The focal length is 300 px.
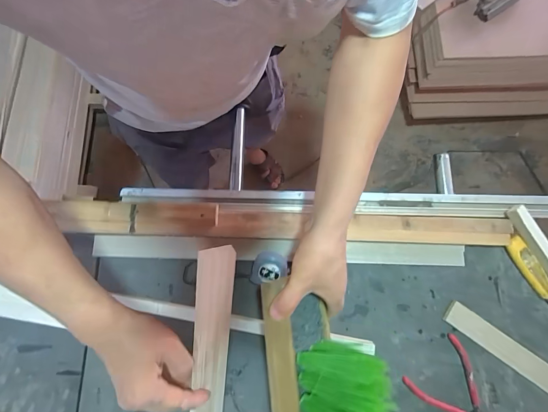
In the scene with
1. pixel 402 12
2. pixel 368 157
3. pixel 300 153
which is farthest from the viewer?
pixel 300 153

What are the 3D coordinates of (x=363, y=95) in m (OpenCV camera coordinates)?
(0.103, -0.131, 0.354)

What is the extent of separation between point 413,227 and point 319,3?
413 millimetres

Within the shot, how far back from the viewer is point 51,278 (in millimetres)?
310

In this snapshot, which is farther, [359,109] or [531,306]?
[531,306]

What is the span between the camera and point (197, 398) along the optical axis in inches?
14.55

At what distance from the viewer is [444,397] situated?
533mm

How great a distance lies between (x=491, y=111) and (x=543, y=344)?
49.63 inches

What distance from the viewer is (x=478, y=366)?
0.54 m

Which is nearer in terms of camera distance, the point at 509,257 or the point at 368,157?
the point at 368,157

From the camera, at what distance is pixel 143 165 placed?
1350mm

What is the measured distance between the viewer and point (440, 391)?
1.756ft

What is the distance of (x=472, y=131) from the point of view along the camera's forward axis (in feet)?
4.98

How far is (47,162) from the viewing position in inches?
39.48

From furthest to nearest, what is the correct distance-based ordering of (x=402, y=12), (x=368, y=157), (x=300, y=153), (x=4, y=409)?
(x=300, y=153) → (x=4, y=409) → (x=368, y=157) → (x=402, y=12)

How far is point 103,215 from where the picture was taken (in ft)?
1.71

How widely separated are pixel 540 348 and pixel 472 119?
1.23m

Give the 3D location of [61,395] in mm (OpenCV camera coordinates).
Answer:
(-355, 311, 502)

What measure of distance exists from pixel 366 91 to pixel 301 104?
1183mm

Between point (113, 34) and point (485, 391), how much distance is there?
72.3cm

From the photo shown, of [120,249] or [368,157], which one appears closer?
[368,157]

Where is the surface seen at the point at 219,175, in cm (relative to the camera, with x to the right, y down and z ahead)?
(-25.8, -14.7, 138.0)

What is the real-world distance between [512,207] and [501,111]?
1.17 m
